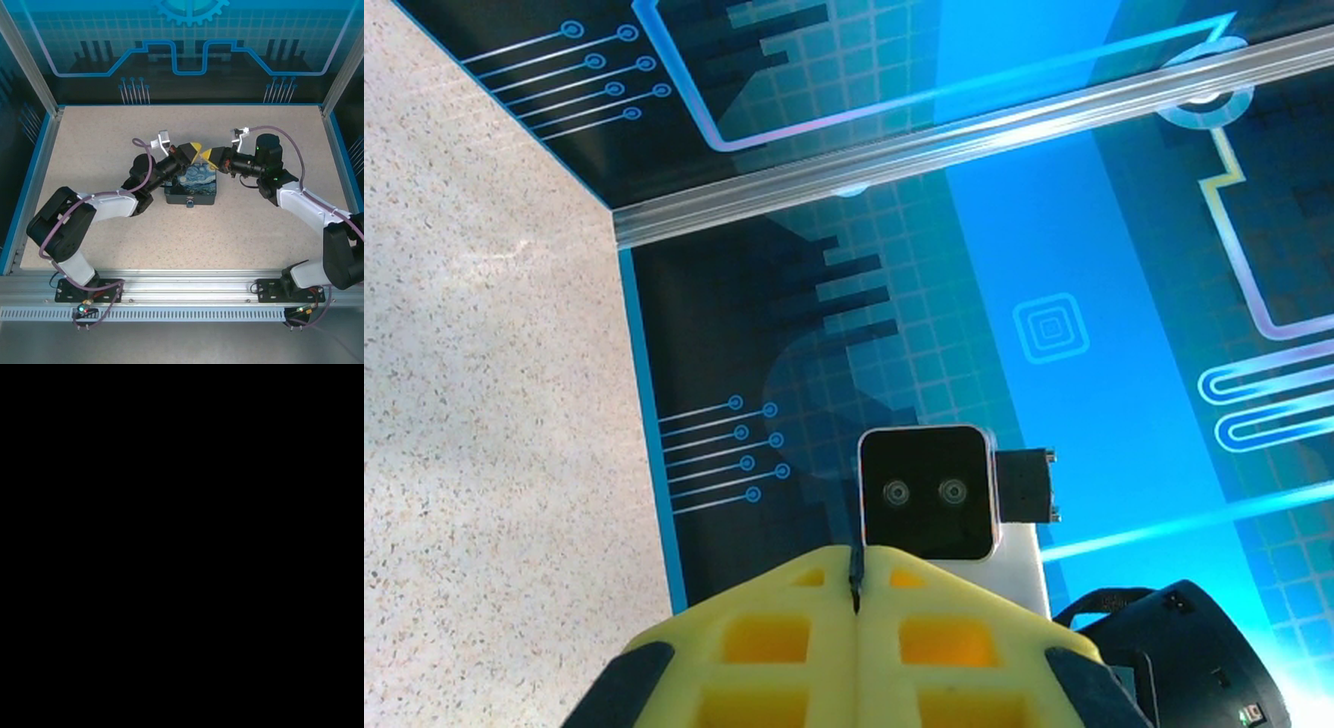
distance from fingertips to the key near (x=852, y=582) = 0.018 meters
